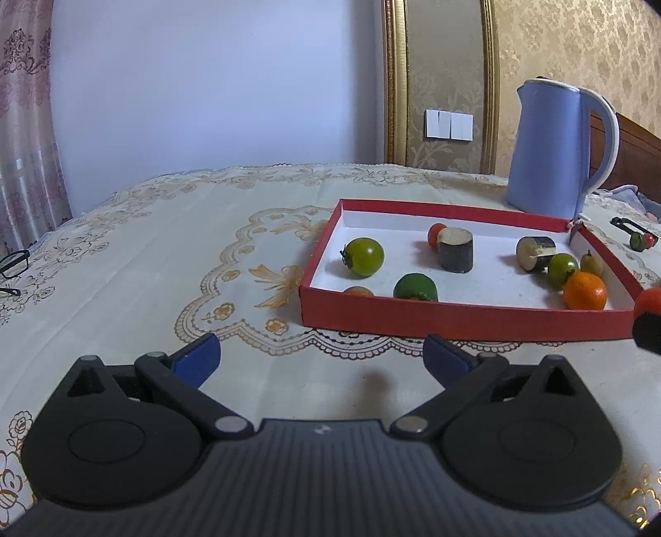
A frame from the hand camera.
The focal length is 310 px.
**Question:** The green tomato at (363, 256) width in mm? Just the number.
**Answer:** 32

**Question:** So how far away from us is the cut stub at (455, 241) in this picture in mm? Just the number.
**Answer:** 252

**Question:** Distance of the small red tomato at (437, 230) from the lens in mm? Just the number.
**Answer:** 287

